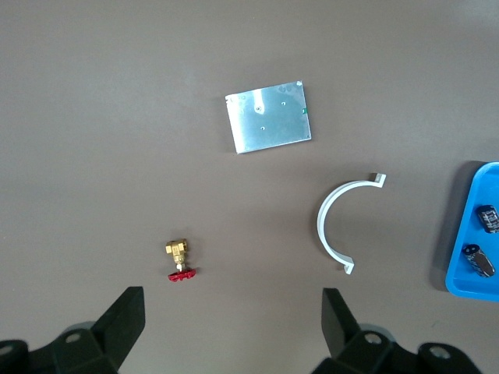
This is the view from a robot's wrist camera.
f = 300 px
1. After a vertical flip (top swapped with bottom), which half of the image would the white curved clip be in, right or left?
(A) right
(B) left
A
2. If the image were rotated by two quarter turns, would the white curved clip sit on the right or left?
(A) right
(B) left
B
